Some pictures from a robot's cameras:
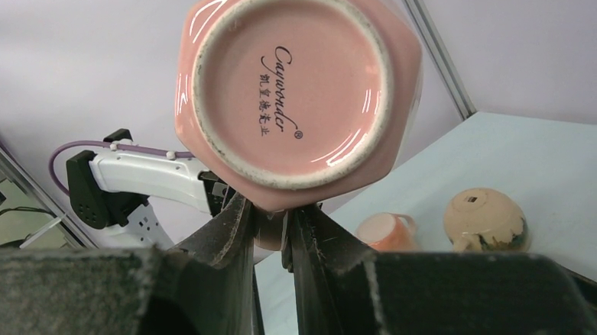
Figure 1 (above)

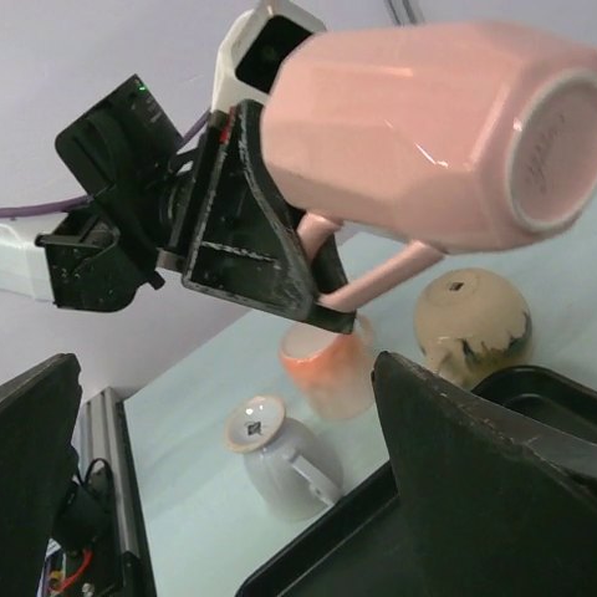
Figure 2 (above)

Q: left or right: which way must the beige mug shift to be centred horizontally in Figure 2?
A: Left
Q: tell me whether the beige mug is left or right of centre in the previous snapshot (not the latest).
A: Right
